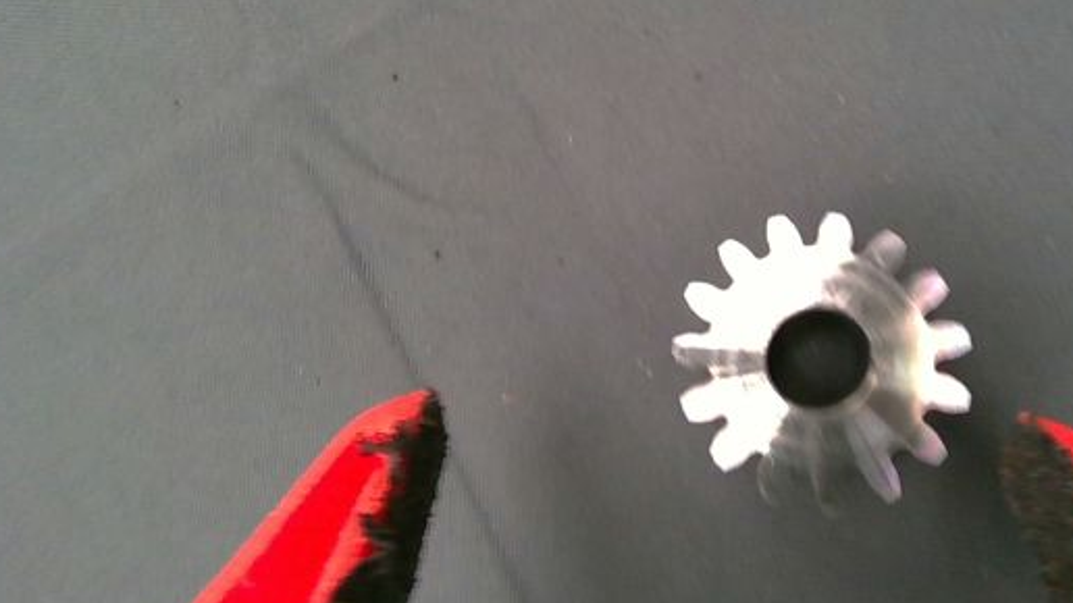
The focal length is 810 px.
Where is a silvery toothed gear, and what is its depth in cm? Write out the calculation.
Location: (820, 350)
Edge pixels: (676, 356), (957, 356)
Size in the image = 957 − 676 = 281 px
True size ≈ 4.0 cm
Depth = focal length × true size ÷ size in the image = 810 × 4.0 ÷ 281 = 11.5 cm
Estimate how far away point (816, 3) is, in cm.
14.3
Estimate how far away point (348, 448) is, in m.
0.079
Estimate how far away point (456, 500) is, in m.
0.141
